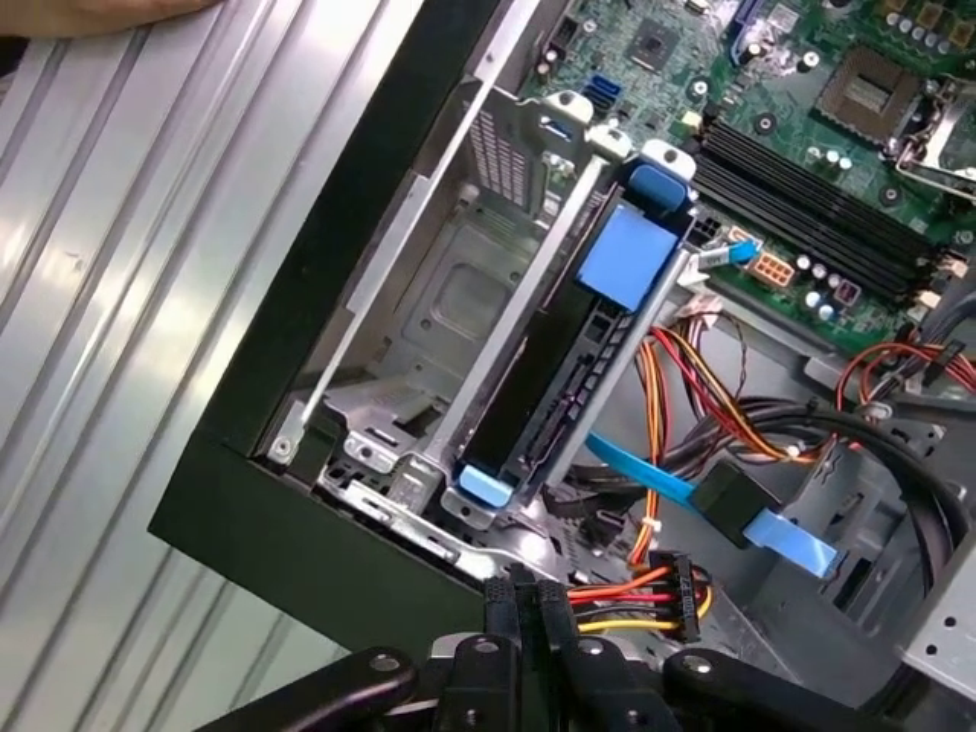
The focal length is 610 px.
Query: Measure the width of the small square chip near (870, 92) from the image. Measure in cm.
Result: 4.2 cm.
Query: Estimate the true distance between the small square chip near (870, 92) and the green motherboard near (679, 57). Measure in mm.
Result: 100 mm.
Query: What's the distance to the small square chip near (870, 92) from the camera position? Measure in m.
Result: 0.309 m.
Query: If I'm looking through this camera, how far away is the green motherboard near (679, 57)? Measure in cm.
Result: 31.4 cm.
